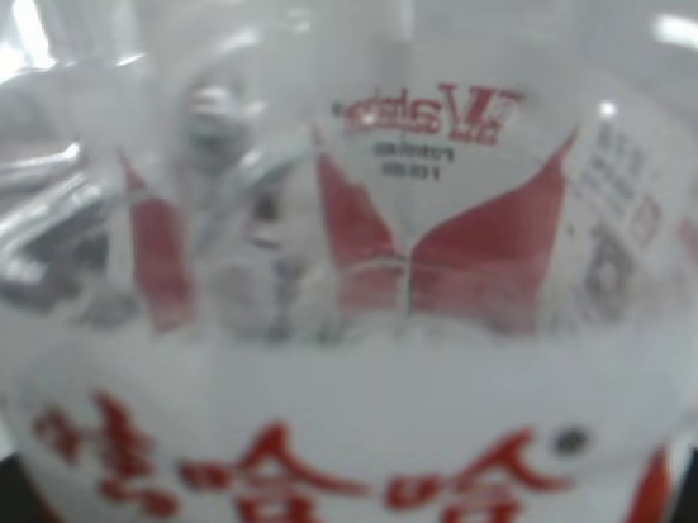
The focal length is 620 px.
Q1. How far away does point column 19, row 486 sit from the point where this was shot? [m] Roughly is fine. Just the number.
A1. 0.07

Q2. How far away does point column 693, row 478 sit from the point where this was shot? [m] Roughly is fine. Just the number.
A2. 0.07

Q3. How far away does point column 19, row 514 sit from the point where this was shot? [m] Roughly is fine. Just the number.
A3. 0.06

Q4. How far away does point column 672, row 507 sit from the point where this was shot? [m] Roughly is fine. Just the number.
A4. 0.06

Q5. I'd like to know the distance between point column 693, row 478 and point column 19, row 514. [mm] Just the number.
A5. 72

